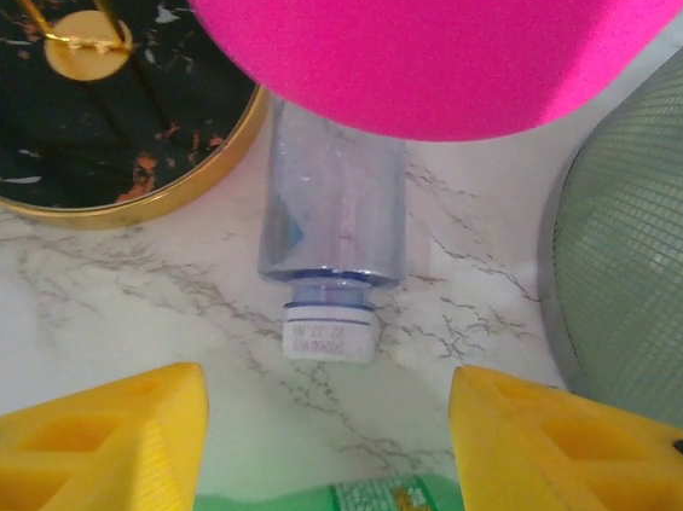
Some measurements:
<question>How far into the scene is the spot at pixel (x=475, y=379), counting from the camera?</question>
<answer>3.3 in from the camera.</answer>
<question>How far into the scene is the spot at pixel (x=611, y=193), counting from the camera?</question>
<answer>6.5 in from the camera.</answer>
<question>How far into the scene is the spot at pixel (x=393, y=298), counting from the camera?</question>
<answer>8.1 in from the camera.</answer>
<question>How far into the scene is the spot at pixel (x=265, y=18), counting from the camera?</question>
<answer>2.3 in from the camera.</answer>
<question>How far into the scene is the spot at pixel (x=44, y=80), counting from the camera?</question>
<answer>7.5 in from the camera.</answer>
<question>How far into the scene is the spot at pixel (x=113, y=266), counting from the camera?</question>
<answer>7.8 in from the camera.</answer>
